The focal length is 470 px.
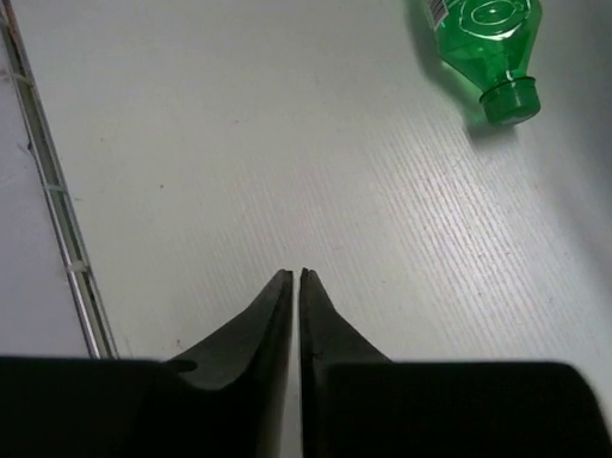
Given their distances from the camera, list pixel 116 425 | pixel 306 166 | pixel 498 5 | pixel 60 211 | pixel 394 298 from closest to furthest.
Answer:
pixel 116 425 < pixel 498 5 < pixel 394 298 < pixel 306 166 < pixel 60 211

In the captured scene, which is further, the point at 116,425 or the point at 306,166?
the point at 306,166

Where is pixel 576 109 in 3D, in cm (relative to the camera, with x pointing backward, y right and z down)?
(-29.3, 17.3, -7.7)

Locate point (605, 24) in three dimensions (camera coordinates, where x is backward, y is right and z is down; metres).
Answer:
(-0.297, 0.195, -0.133)

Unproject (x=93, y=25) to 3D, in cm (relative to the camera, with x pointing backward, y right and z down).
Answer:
(-35.7, -16.2, -15.5)

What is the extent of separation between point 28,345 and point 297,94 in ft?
0.838

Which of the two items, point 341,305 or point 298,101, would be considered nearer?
point 341,305

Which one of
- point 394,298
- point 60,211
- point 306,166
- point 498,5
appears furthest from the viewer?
point 60,211

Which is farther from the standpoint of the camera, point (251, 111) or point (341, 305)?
point (251, 111)

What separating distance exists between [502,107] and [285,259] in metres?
0.160

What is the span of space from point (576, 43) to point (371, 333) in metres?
0.231

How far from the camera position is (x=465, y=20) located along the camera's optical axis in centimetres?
26.1

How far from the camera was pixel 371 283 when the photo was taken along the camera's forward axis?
0.979 feet

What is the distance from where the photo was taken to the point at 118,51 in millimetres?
350

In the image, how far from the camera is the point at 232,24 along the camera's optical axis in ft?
1.112

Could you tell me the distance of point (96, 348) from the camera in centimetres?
31.8

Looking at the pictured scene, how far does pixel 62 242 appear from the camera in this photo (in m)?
0.334

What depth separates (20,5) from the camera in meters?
0.369

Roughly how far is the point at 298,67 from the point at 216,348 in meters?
0.276

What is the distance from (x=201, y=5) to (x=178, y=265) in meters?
0.192

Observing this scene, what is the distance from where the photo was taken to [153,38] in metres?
0.347

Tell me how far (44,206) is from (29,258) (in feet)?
0.125

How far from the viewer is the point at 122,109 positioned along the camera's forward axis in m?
0.343
